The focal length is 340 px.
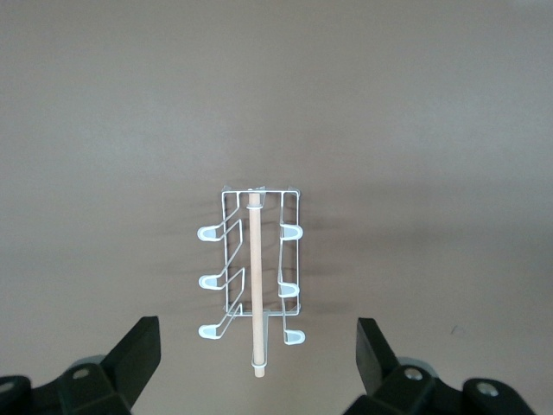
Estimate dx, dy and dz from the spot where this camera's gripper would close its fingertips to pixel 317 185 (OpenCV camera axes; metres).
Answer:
(0.077, -0.107, 0.422)

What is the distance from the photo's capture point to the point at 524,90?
563 mm

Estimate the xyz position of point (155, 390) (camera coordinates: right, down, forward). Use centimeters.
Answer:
(-24.0, 34.9, 64.6)

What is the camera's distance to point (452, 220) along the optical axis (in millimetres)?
598

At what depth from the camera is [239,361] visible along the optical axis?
639 millimetres

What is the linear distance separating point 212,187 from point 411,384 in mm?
518

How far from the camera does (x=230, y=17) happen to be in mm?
541

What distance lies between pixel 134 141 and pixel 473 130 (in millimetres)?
583

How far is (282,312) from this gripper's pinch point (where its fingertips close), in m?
0.474

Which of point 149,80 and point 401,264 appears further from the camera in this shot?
point 401,264

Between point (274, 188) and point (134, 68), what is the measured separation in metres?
0.306

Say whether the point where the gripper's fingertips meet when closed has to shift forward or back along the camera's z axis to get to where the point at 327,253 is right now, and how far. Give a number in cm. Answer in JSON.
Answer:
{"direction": "forward", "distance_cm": 44.2}

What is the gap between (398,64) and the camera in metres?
0.555

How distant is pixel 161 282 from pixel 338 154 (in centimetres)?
39.3

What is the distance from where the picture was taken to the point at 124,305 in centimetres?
61.8

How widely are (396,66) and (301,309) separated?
0.456m

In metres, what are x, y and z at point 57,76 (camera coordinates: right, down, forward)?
(-0.370, -0.225, 0.553)

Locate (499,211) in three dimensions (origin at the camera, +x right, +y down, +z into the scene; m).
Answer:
(0.396, 0.000, 0.596)

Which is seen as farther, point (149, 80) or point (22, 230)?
point (22, 230)

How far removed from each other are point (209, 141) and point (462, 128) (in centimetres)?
43.6

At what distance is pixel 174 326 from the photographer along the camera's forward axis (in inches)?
24.64

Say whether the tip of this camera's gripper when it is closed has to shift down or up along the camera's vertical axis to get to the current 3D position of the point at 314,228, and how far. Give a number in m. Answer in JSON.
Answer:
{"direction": "up", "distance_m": 0.031}

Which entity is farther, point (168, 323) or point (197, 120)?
point (168, 323)

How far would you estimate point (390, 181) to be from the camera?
23.07 inches

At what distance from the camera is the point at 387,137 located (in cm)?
57.4
